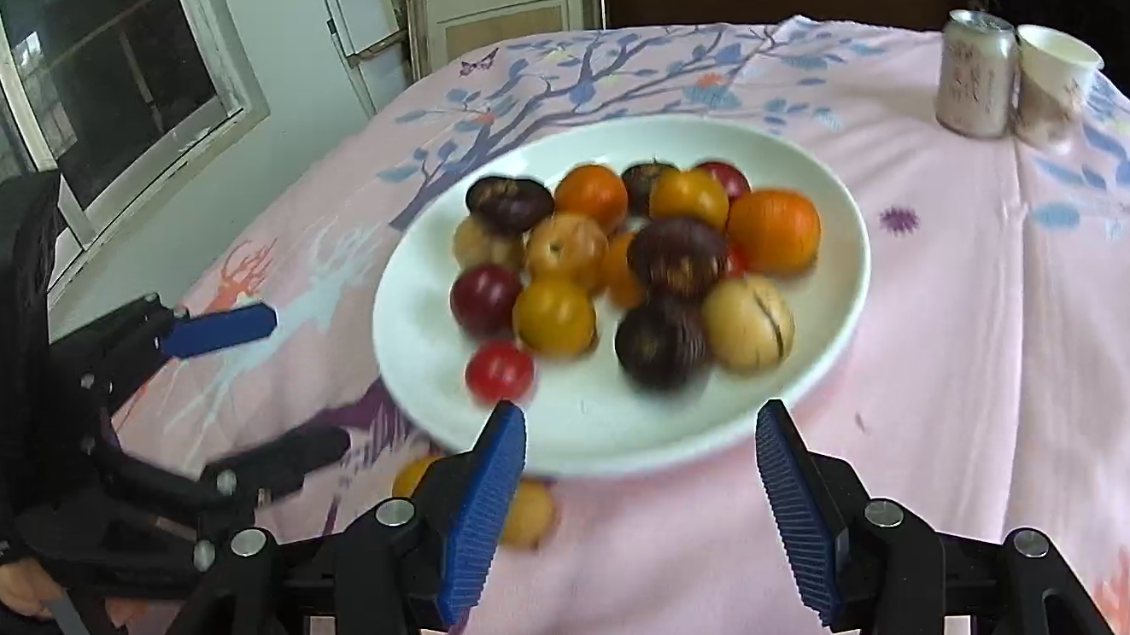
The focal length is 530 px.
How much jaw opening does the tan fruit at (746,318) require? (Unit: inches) 1.4
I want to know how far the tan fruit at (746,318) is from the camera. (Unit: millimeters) 208
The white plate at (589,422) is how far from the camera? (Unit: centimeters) 21.7
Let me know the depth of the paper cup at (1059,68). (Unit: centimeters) 26.3
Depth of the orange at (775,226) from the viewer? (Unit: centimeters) 23.7
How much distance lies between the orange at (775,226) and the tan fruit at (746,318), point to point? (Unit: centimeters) 5.3
